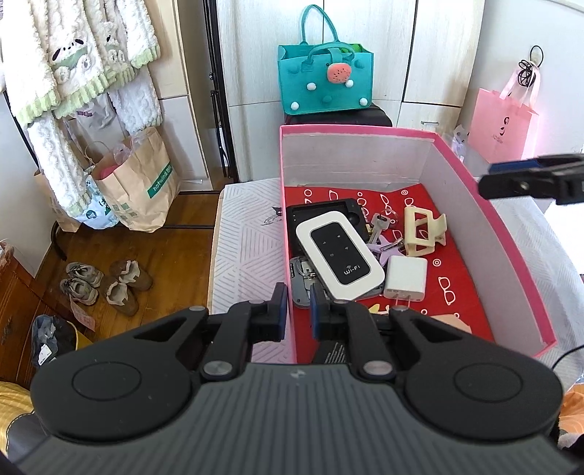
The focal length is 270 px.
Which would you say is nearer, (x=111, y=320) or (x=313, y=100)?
(x=313, y=100)

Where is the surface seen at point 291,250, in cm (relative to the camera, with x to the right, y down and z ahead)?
(-0.4, 2.6, 29.6)

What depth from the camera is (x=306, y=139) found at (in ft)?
1.01

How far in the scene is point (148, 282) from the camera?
1008 mm

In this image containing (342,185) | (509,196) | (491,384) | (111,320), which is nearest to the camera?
(491,384)

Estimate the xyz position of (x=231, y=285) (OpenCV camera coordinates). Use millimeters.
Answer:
(-66, 61, 273)

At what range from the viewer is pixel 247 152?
1.11 metres

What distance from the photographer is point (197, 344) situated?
0.08 m

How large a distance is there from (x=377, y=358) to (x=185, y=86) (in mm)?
1169

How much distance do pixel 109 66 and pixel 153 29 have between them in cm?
22.4

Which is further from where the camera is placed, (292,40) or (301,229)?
(292,40)

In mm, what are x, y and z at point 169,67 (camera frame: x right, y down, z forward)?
(-501, -633, 860)

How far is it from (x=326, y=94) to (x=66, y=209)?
89.9 cm

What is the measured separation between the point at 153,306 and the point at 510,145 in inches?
58.48

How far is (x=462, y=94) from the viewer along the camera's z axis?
99.3 cm

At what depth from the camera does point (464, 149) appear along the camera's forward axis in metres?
1.06

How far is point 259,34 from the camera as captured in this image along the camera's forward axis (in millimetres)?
751

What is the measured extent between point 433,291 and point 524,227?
277 mm

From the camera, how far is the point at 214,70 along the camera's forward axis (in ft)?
2.73

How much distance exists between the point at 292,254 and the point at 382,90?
3.145 ft

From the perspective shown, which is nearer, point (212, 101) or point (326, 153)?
point (326, 153)

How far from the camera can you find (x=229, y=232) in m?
0.32

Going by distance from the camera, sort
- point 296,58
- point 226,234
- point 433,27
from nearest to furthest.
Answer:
1. point 226,234
2. point 296,58
3. point 433,27
